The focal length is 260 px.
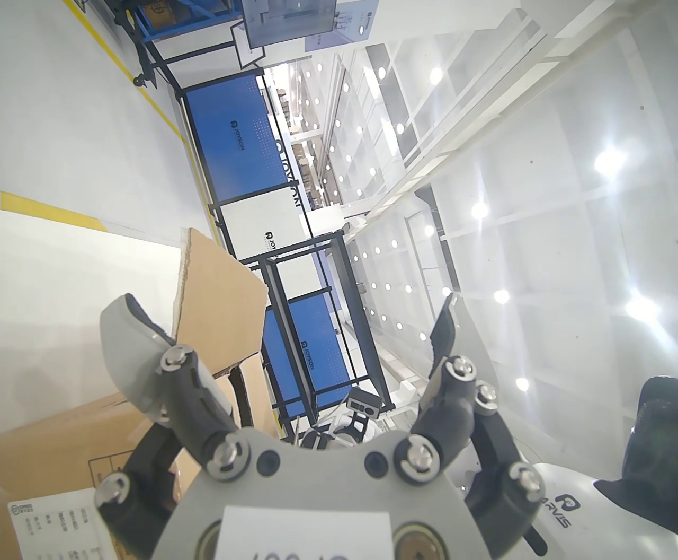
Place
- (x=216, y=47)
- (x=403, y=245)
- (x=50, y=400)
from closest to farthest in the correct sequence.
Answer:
(x=50, y=400), (x=216, y=47), (x=403, y=245)

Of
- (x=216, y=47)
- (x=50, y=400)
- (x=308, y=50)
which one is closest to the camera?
(x=50, y=400)

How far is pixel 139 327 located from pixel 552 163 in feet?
18.28

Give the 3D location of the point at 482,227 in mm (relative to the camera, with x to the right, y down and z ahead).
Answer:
(3031, -1102, 4772)

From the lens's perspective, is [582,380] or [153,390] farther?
[582,380]

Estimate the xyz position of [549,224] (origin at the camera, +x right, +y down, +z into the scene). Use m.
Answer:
(3.627, -0.968, 3.899)

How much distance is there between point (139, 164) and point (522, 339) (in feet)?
18.35

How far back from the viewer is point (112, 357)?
8.0cm

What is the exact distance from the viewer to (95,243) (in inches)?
13.16

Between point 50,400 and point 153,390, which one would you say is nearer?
point 153,390

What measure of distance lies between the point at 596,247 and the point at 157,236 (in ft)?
17.63

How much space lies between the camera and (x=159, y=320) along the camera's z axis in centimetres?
43.8

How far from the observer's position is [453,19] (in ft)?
10.16

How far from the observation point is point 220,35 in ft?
7.98

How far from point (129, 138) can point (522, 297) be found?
215.95 inches

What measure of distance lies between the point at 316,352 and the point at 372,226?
4.53 meters

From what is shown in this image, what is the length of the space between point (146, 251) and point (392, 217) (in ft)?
21.51

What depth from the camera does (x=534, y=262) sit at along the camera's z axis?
13.531 feet

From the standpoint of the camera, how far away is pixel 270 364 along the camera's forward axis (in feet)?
11.00

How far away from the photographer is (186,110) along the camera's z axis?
115.22 inches

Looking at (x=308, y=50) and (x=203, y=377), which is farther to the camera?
(x=308, y=50)

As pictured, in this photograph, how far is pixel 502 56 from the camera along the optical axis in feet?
11.75

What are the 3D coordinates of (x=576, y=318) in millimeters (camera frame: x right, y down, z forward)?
(3676, 489, 3490)
